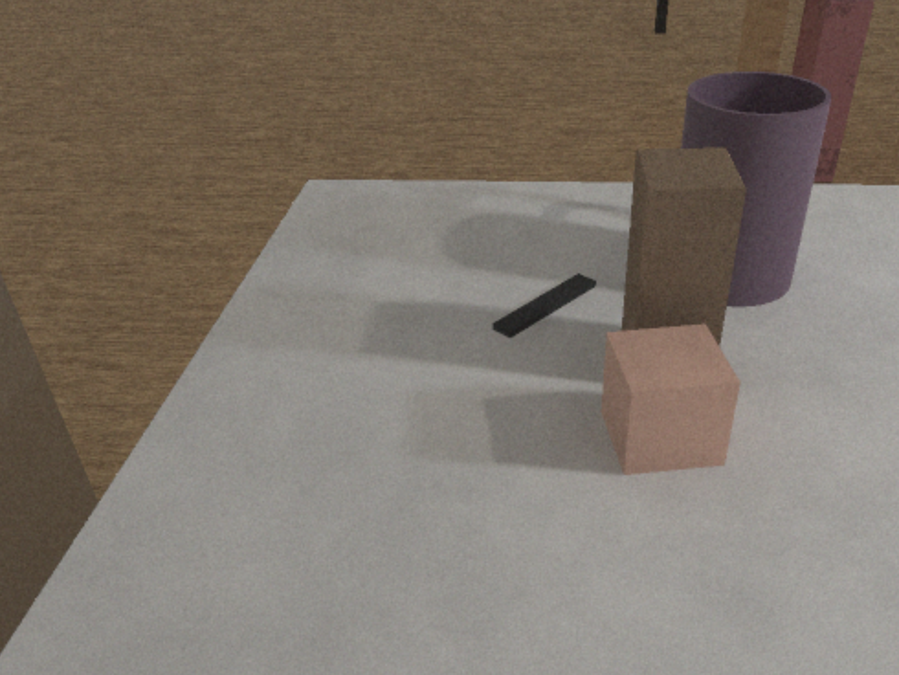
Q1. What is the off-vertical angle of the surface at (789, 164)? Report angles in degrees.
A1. 0

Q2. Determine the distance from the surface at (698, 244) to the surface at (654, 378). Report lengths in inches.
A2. 2.9

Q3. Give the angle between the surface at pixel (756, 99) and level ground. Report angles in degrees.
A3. 90

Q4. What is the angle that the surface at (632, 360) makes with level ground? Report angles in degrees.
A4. 1

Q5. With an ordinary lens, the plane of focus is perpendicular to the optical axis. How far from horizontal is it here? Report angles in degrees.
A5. 57

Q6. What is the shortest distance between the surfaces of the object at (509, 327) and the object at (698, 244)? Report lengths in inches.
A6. 1.8

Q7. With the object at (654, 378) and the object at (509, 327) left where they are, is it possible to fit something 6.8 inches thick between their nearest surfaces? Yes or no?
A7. No.

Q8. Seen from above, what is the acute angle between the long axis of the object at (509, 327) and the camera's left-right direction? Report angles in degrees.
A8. 44

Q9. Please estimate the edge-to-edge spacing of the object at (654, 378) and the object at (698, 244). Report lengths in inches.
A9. 0.6

